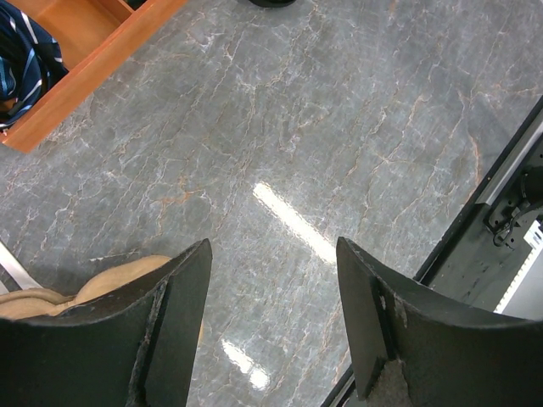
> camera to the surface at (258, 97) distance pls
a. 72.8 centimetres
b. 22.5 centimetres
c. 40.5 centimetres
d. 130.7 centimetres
c.
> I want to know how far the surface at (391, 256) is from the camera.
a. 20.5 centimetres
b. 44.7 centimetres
b.
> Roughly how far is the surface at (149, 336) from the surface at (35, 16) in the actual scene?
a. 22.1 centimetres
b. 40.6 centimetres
b.
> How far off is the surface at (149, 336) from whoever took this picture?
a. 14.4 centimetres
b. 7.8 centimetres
b.
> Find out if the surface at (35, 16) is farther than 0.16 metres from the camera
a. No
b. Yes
b.
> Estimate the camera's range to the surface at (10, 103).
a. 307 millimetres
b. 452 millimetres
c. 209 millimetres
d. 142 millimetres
a.
